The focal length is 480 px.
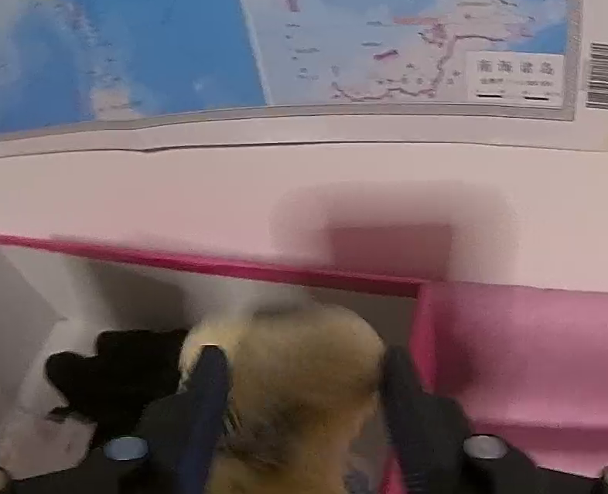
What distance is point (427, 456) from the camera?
0.078 metres

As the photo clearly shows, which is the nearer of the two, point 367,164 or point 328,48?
point 328,48

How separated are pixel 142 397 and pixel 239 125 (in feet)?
0.434

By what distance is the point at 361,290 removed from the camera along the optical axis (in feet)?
0.566

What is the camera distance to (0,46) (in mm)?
204

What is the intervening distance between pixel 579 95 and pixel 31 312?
1.065 feet

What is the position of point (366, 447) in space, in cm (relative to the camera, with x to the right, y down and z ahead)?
(2.9, 9.3, 20.7)

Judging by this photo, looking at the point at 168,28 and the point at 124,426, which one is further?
the point at 124,426

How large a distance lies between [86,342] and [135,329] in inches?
2.62

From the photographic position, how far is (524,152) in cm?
16.7

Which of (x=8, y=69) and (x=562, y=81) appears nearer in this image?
(x=562, y=81)

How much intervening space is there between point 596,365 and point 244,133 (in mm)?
192

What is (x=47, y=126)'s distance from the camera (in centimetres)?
23.6

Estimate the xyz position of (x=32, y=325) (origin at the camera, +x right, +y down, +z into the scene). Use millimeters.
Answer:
(-180, 53, 278)

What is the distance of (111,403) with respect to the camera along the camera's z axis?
20.5 cm

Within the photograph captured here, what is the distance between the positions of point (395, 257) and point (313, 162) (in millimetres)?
60

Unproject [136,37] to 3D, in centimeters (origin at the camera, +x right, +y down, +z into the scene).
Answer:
(-7.2, -8.9, 18.1)

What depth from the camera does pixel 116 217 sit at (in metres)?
0.272

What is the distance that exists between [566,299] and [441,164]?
0.088 m

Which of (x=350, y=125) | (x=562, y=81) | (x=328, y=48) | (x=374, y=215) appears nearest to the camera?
(x=562, y=81)

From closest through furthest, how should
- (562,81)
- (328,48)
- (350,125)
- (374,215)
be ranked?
(562,81), (328,48), (350,125), (374,215)

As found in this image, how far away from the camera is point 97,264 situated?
0.220 m

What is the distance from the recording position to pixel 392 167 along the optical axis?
0.191 meters
